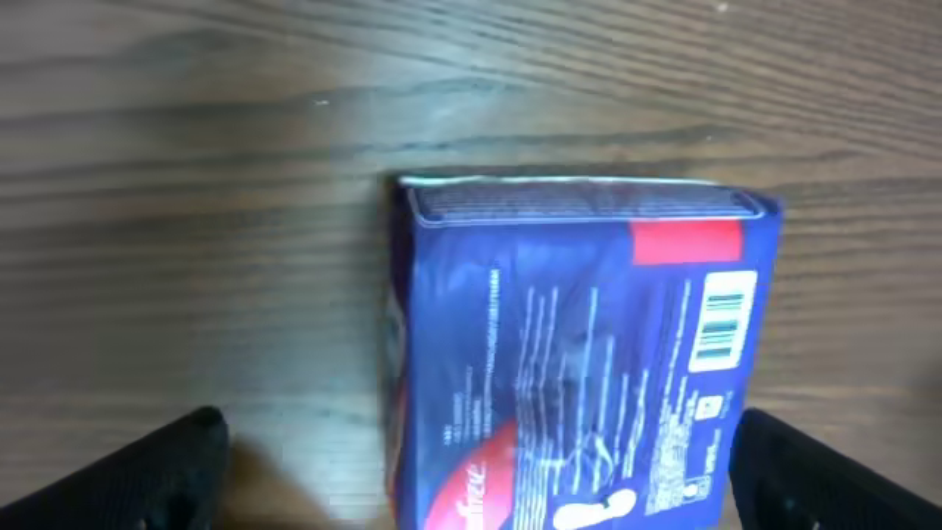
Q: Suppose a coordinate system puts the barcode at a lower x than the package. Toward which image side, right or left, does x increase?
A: Left
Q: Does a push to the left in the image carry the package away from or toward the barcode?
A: Away from
